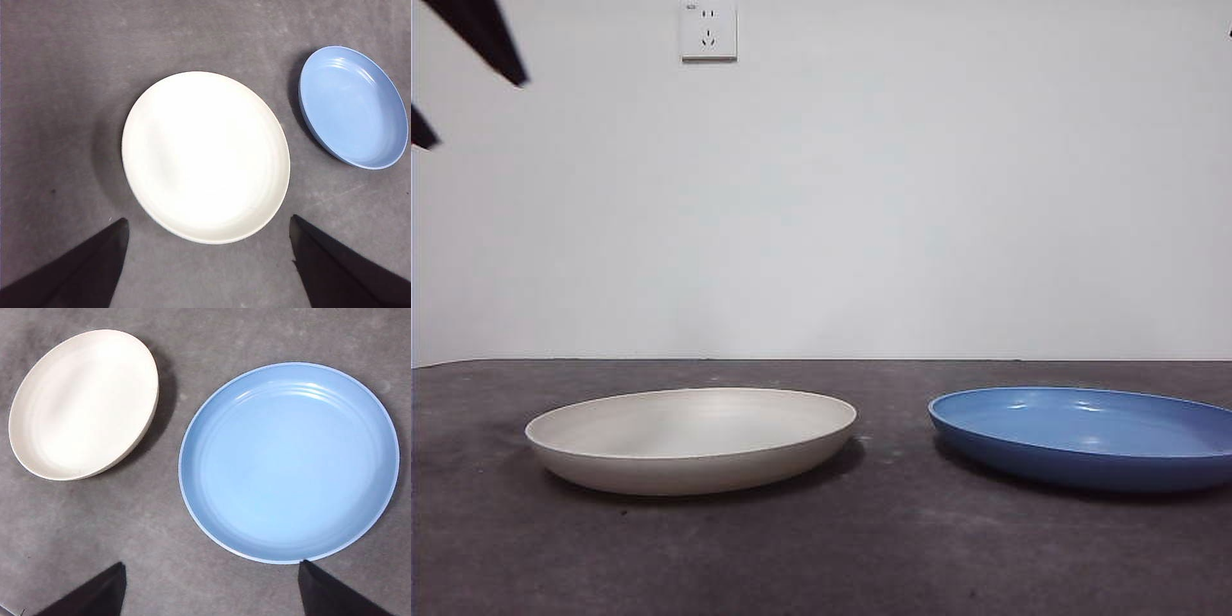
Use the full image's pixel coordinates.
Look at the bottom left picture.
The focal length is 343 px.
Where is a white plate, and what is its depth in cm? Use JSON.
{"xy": [85, 402], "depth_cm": 43.4}
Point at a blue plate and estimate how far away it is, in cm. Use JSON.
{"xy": [289, 460], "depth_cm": 33.8}
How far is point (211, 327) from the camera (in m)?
0.421
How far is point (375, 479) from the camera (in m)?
0.304
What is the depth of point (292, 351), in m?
0.380
